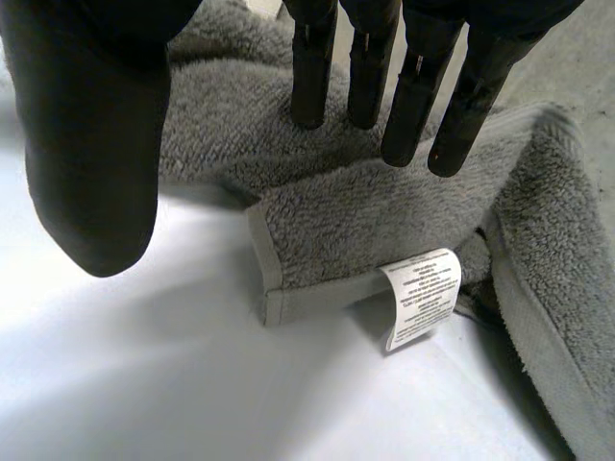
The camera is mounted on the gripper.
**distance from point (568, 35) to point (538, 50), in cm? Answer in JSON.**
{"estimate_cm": 4.1}

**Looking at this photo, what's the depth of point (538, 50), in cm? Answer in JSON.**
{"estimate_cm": 60.8}

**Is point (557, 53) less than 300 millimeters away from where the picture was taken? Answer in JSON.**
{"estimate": false}

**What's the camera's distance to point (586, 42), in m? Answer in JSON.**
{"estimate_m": 0.567}

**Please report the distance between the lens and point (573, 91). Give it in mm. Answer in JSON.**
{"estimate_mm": 586}

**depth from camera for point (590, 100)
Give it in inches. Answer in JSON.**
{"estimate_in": 22.6}

